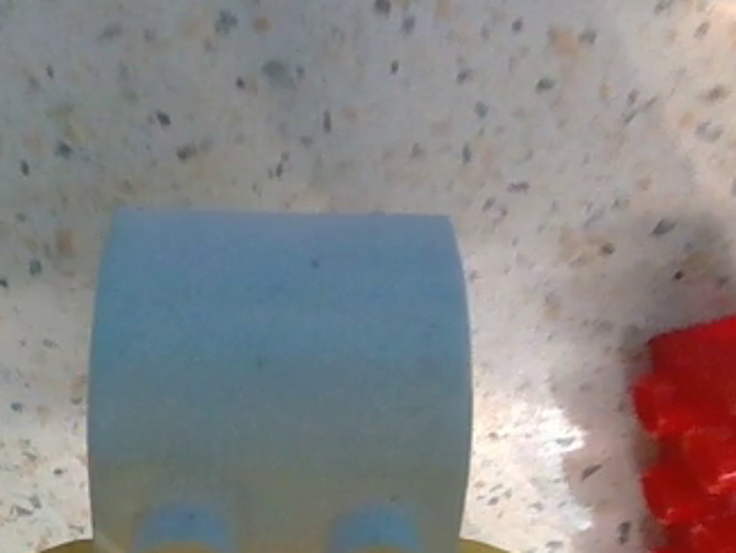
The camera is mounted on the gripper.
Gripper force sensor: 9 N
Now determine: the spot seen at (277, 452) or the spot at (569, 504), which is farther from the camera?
The spot at (569, 504).
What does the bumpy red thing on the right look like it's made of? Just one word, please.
Plastic
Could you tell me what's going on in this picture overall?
A pale, speckled surface fills most of the view, with a bright patch of reflected light on it. A smooth bluish-grey piece, probably part of the gripper, rises from the bottom edge with bits of yellow beside it. At the right edge, part of a red, knobbly toy-like brick is visible.
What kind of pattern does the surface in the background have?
It is pale with scattered grey, black and tan speckles.
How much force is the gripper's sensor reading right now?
The gripper force sensor reads 9 N.
